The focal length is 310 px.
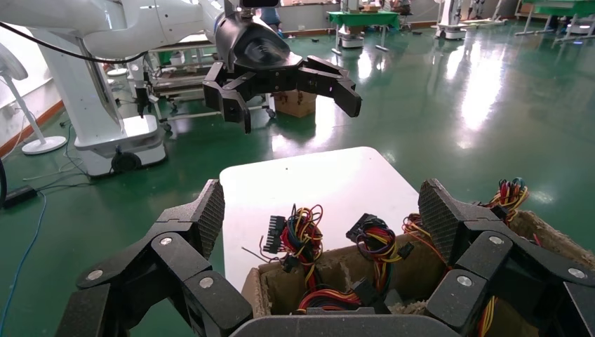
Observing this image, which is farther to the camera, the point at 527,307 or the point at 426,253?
the point at 426,253

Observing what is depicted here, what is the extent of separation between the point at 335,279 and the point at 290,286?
0.186ft

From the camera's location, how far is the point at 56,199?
1695 mm

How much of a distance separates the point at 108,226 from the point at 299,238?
152.3 cm

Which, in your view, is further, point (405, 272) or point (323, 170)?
point (323, 170)

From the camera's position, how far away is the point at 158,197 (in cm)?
170.7

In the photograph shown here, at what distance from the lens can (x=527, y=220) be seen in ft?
1.374

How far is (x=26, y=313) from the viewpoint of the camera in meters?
1.135

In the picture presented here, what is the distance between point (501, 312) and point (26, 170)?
2.565 metres

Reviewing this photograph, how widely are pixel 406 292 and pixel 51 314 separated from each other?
1331 millimetres

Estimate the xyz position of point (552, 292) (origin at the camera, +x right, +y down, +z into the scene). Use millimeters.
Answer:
(72, 34, 86)

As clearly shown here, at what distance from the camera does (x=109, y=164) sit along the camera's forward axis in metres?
1.817

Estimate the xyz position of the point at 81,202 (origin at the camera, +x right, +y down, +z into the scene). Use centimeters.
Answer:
(-120.3, 16.9, 167.0)

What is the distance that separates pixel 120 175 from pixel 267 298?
188.0 centimetres

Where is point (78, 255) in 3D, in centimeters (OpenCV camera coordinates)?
(-99.0, 37.4, 136.0)

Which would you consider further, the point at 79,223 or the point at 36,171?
the point at 36,171

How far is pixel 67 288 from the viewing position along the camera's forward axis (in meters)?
1.222

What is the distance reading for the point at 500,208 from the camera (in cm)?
39.3

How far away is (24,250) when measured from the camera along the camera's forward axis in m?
1.387

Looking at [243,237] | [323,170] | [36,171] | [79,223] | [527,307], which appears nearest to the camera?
[527,307]

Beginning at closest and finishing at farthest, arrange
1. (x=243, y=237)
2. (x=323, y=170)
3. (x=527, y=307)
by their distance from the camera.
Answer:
(x=527, y=307)
(x=243, y=237)
(x=323, y=170)

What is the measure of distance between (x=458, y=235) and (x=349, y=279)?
273mm

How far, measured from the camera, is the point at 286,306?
38.0 cm
